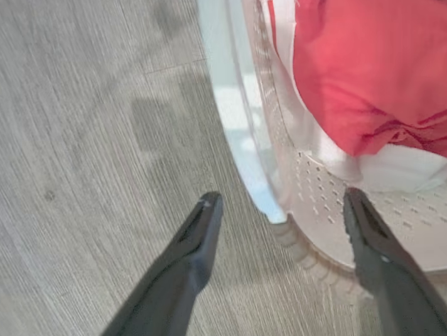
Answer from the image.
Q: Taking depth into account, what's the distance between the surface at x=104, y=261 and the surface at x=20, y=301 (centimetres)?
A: 11.5 cm
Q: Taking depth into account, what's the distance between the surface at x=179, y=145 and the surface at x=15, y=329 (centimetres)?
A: 30.1 cm
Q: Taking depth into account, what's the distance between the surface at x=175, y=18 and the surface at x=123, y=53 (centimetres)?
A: 5.5 cm
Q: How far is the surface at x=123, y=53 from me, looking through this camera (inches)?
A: 11.3 in
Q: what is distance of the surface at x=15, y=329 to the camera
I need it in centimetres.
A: 40.3 cm
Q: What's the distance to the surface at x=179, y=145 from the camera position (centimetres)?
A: 30.8 cm
